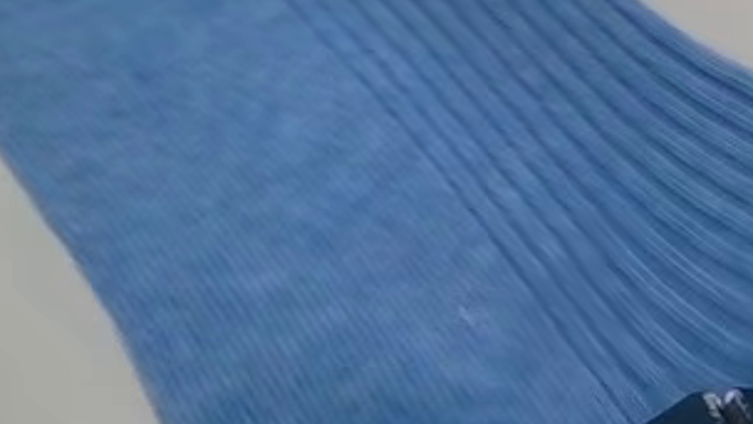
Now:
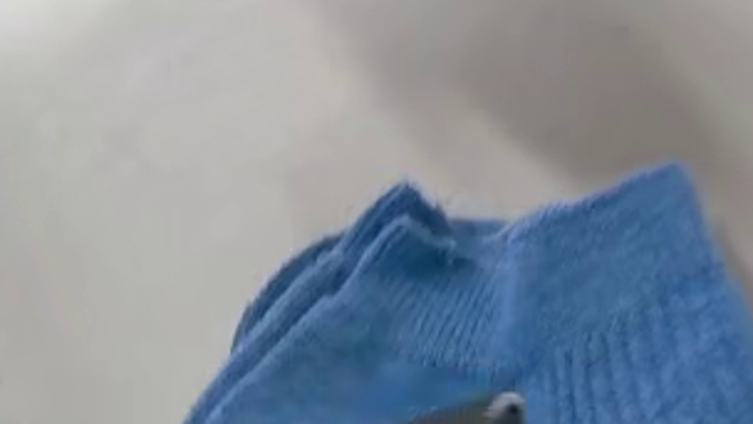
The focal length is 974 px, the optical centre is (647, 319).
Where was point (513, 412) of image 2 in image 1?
on the gripper
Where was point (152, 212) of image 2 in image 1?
out of view
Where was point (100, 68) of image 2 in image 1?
out of view
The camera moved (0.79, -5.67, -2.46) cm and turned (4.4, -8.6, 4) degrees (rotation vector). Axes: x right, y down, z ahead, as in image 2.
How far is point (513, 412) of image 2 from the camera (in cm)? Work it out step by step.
In image 1: it moves with the camera, so can't triangulate
Estimated depth ~ 9.9 cm
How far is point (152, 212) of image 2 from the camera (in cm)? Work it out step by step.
In image 1: out of view, so can't triangulate
Estimated depth ~ 24.0 cm
